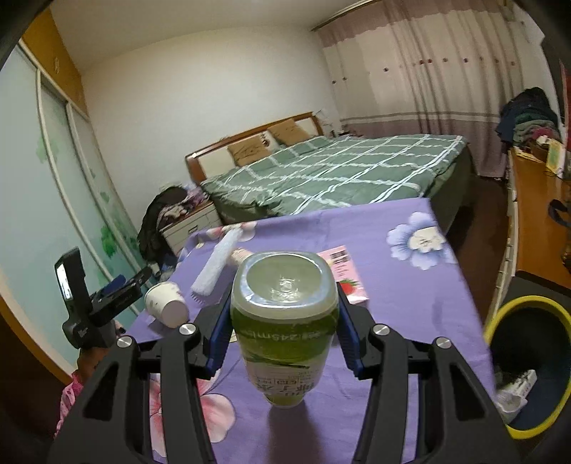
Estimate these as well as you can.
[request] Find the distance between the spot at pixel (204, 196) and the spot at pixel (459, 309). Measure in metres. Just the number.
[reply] 2.31
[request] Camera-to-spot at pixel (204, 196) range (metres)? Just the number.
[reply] 2.20
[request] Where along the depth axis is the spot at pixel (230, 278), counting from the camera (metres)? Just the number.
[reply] 0.40
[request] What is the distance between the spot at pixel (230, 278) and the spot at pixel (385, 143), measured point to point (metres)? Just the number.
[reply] 1.96
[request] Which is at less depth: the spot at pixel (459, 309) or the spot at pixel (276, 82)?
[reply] spot at pixel (459, 309)
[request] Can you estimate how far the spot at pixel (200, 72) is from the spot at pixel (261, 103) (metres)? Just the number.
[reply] 0.91
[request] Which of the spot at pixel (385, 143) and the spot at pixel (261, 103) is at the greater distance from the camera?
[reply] spot at pixel (261, 103)
